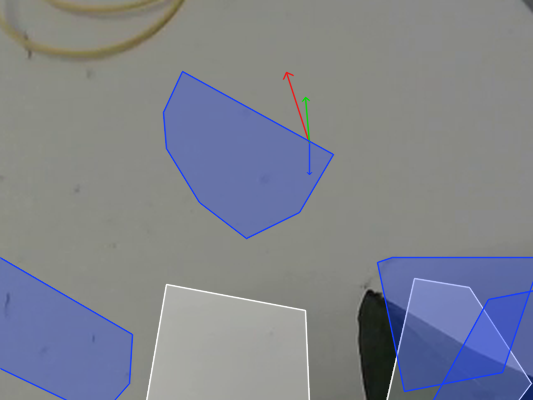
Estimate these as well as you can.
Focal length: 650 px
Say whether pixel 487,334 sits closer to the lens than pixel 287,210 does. yes
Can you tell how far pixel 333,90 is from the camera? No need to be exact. 311 mm
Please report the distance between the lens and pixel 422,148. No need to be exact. 287 mm
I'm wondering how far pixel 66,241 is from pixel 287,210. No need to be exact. 95 mm
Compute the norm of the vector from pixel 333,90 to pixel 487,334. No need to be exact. 132 mm
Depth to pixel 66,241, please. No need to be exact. 273 mm
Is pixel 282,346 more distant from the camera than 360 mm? no
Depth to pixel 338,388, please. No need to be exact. 229 mm
